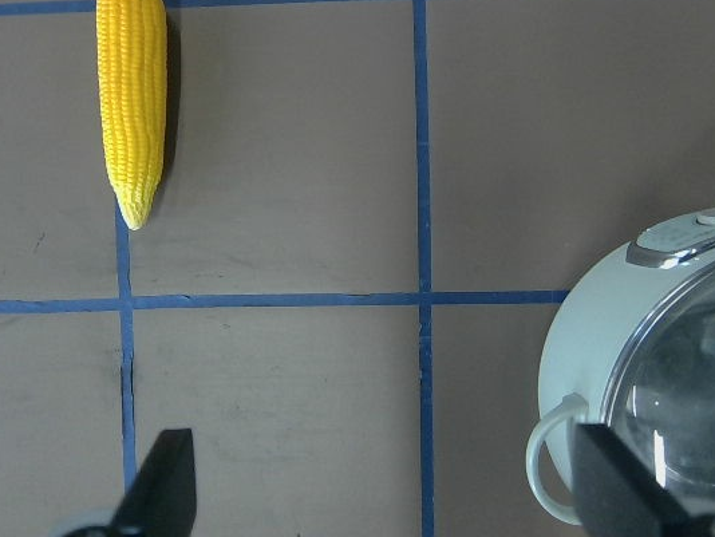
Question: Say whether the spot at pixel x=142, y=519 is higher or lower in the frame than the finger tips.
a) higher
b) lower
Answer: b

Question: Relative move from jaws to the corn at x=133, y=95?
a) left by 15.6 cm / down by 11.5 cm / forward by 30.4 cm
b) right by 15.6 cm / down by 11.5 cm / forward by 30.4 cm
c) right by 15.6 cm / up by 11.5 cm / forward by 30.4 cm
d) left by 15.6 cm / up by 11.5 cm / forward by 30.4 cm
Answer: d

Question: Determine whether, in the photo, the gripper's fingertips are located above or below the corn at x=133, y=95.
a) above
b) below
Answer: b

